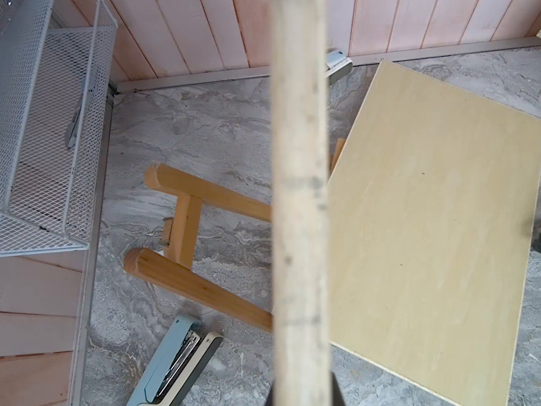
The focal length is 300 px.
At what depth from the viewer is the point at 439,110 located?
0.46 metres

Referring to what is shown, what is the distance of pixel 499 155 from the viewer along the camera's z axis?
421mm

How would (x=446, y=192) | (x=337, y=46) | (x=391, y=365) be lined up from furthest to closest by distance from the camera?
(x=337, y=46), (x=446, y=192), (x=391, y=365)

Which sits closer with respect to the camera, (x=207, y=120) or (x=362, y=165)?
(x=362, y=165)

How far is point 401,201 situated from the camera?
40.9cm

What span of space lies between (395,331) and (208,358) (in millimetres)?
257

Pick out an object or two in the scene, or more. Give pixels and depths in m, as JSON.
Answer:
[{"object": "stapler", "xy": [166, 381], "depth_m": 0.409}]

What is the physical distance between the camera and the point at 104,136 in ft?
1.97

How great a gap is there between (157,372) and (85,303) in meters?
0.17

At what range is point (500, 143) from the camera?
43.0 cm

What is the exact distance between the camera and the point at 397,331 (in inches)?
13.80

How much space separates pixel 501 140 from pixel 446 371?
330mm

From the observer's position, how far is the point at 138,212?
0.54 m

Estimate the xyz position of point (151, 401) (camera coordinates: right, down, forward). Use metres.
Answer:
(-0.149, 0.239, 0.405)

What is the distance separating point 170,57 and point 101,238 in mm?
312

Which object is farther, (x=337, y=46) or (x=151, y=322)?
(x=337, y=46)

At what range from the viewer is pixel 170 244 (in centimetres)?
28.7

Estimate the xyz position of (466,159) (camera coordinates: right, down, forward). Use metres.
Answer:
(0.294, -0.061, 0.424)
